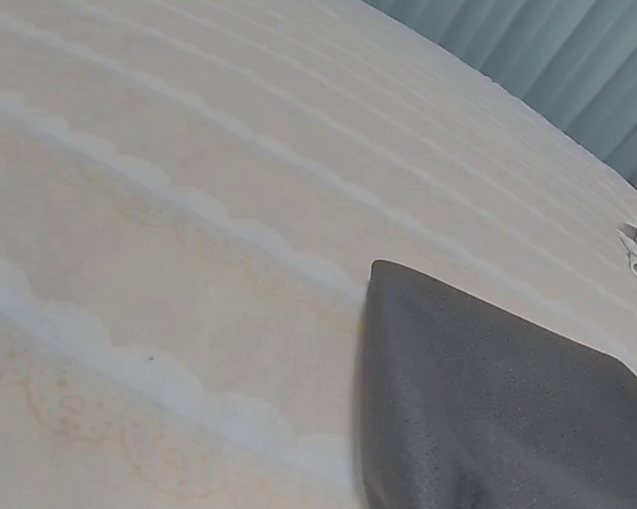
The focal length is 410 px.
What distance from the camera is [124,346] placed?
11.3cm

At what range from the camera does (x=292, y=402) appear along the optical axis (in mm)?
117

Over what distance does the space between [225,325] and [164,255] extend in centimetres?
3.5

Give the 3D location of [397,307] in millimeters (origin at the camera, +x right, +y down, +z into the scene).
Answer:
(28, 19, 145)

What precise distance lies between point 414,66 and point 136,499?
671mm

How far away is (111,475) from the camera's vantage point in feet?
0.278

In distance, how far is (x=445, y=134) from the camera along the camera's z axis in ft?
1.310

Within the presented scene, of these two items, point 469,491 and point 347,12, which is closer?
point 469,491

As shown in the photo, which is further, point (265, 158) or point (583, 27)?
point (583, 27)

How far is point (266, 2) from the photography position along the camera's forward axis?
1.734 ft

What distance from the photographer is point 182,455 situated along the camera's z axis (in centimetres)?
9.5

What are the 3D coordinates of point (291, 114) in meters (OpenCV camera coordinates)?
(-0.019, -0.091, 0.275)

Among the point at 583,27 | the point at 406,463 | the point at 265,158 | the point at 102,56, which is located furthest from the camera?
the point at 583,27

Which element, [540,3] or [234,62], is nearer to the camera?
[234,62]

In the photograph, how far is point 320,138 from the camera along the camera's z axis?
0.263 m

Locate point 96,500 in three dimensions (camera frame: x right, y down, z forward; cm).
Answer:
(-5.2, 5.0, 7.9)

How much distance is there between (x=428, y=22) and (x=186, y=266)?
1.575 m

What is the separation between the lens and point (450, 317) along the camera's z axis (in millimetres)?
151

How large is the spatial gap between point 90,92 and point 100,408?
0.175 metres

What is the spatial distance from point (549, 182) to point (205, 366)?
0.501 meters

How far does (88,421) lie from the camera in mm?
93

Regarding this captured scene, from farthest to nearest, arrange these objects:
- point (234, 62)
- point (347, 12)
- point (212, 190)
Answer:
point (347, 12)
point (234, 62)
point (212, 190)

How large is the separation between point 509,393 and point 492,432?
0.022m
